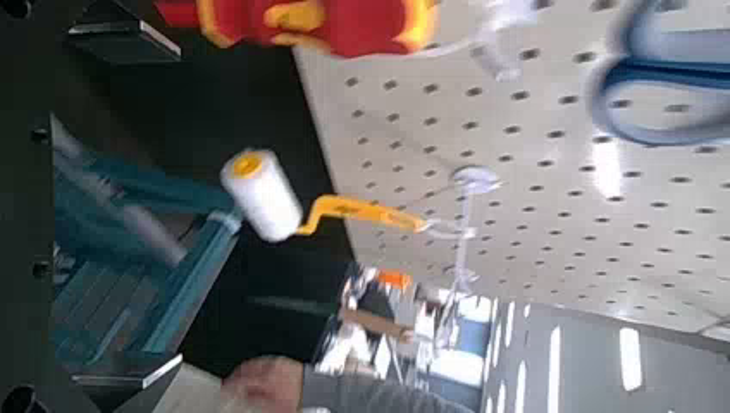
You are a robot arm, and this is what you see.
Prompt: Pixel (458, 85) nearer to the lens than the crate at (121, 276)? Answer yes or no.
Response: yes

